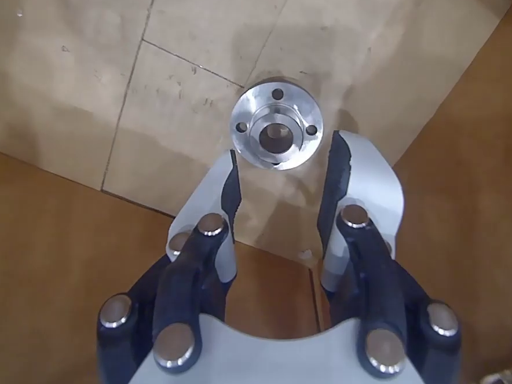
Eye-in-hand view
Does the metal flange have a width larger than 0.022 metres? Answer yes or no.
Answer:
Yes.
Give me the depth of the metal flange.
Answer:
0.161 metres.
